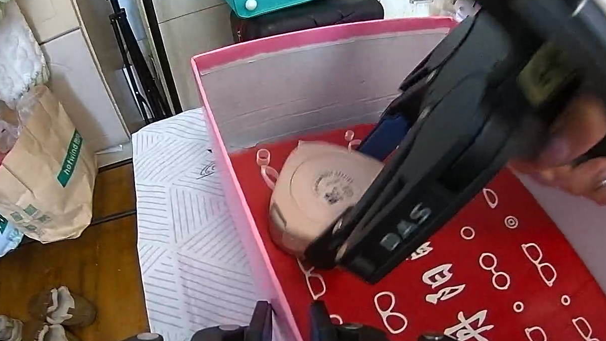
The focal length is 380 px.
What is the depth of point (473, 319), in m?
0.200
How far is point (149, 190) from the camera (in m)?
0.287
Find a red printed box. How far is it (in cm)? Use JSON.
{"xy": [534, 274], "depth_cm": 20.8}
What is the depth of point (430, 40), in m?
0.248
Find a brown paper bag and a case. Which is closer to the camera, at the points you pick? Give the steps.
Brown paper bag: pixel (42, 184), depth ≈ 74.4 cm
Case: pixel (318, 199), depth ≈ 21.1 cm
Depths: 21.1 < 74.4
Closer: case
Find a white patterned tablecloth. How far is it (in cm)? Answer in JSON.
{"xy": [188, 244], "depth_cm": 25.5}
